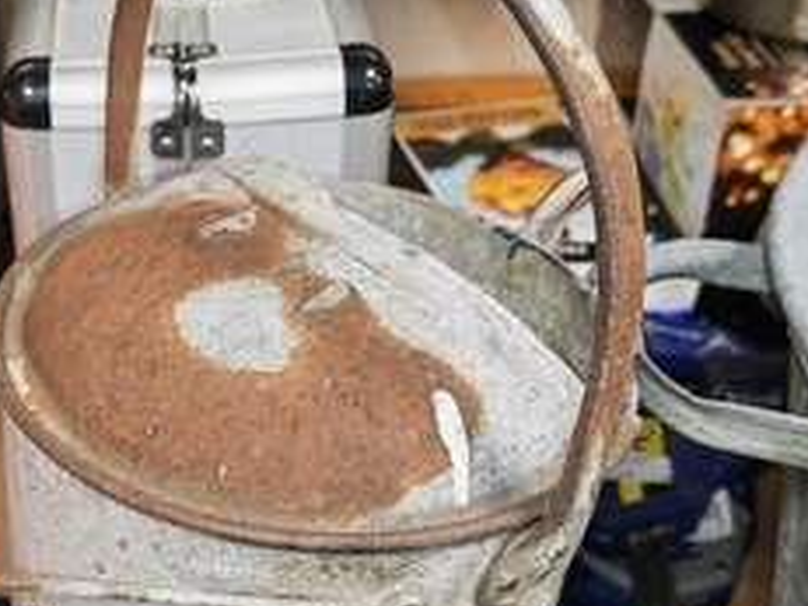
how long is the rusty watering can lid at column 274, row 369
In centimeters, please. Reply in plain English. At its longest, the rusty watering can lid at column 274, row 369 measures roughly 20.3cm.
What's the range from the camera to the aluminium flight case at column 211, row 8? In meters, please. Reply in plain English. The camera sees the aluminium flight case at column 211, row 8 at a depth of 0.939m.
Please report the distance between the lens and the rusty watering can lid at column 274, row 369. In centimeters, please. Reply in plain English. The rusty watering can lid at column 274, row 369 appears at a camera distance of 70.7cm.
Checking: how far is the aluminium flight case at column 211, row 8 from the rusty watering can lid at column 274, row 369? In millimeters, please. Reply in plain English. The actual distance between the aluminium flight case at column 211, row 8 and the rusty watering can lid at column 274, row 369 is close to 288mm.
